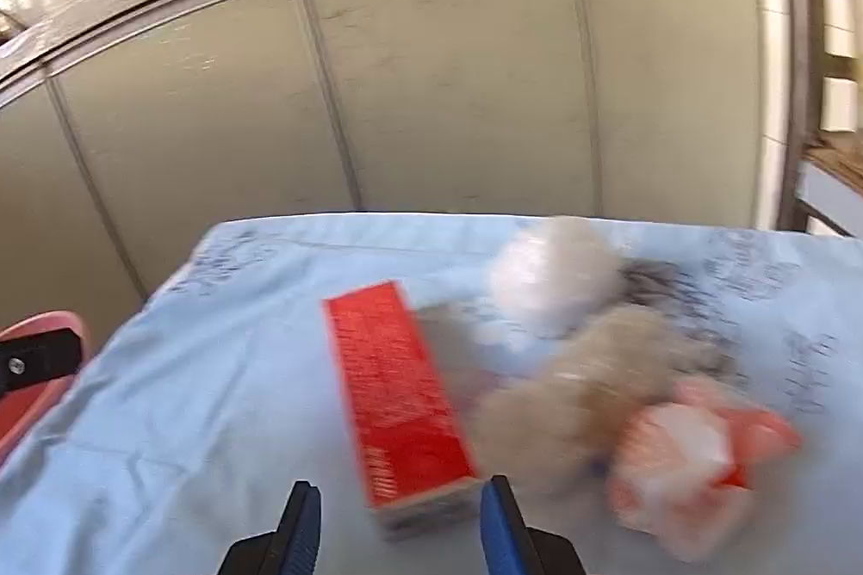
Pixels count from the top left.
**Could you tell me whether the red carton at (x=404, y=417) would fit into a gap 25 millimetres wide? Yes or no?**
No

**In the actual world, the red carton at (x=404, y=417) is how far from the red-and-white wrapper at (x=691, y=470) in millimetres? A rough figure will do. Spell it out.**
One hundred eleven millimetres

